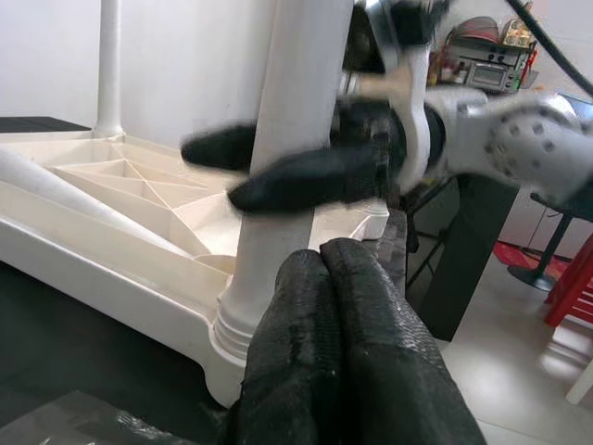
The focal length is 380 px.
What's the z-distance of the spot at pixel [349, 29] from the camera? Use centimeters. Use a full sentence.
The depth of the spot at pixel [349, 29] is 18.8 centimeters.

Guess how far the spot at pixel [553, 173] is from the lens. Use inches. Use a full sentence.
From the lens, the spot at pixel [553, 173] is about 9.2 inches away.

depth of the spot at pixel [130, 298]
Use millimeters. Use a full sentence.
The distance from the camera to the spot at pixel [130, 298] is 250 millimeters.

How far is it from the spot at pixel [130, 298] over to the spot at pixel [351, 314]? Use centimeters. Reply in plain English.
Straight-line distance, the spot at pixel [130, 298] to the spot at pixel [351, 314]: 22.4 centimeters.

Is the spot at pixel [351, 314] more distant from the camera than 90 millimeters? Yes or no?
no

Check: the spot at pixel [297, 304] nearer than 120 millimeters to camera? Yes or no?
yes

